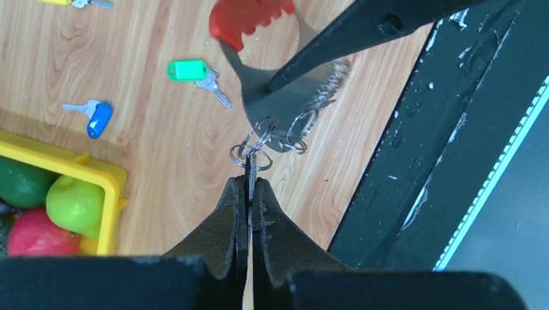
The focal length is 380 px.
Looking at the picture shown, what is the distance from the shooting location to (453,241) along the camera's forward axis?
441 millimetres

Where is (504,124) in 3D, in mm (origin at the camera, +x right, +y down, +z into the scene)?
(234, -31, 394)

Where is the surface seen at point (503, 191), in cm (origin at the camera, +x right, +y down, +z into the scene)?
(24.5, 3.9, 41.7)

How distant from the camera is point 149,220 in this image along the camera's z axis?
0.475m

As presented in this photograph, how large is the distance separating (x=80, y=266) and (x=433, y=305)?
31 millimetres

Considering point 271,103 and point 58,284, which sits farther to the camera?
point 271,103

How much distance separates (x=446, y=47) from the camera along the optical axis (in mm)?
378

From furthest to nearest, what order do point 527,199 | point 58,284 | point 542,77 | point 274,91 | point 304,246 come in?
point 527,199 → point 542,77 → point 274,91 → point 304,246 → point 58,284

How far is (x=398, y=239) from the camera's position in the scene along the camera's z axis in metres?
0.446

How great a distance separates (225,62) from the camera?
1.321ft

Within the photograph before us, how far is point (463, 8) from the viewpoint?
104mm

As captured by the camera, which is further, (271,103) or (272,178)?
(272,178)

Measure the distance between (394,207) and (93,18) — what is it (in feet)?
1.306

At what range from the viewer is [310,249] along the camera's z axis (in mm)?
83

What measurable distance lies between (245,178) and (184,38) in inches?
11.95

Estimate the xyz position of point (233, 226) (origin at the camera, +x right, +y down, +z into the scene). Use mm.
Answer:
(-10, 18, 95)

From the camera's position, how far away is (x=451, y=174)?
1.364 ft

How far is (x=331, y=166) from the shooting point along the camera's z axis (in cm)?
43.0

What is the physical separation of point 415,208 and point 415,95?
0.419ft

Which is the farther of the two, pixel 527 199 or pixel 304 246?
pixel 527 199

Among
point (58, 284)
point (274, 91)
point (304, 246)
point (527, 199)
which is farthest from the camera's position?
point (527, 199)

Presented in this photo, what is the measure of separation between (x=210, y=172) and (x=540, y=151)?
35.4 cm

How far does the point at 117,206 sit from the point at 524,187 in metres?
0.440
